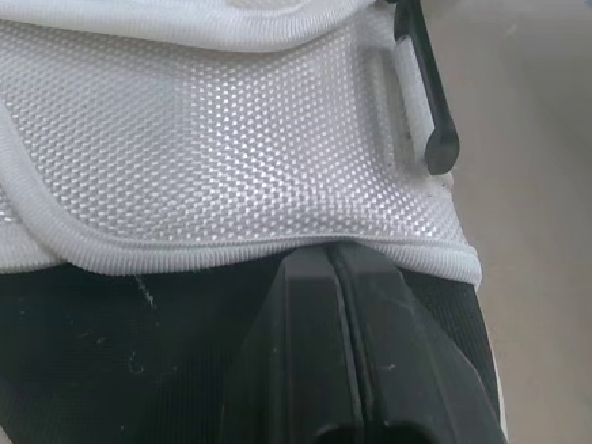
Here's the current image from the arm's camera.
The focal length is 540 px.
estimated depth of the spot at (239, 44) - 107 millimeters.
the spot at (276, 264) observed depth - 92 millimeters.
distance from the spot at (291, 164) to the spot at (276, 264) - 19 millimeters.
